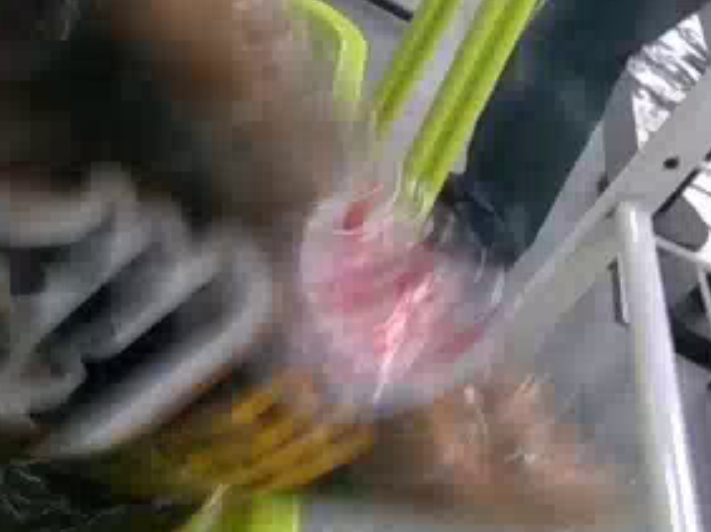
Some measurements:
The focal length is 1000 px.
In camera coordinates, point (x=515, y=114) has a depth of 1.8 meters.
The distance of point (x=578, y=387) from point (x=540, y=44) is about 0.7 meters.
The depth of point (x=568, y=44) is 1.7 meters.
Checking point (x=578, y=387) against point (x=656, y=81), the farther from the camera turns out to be point (x=656, y=81).
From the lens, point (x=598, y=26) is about 1.7 meters away.
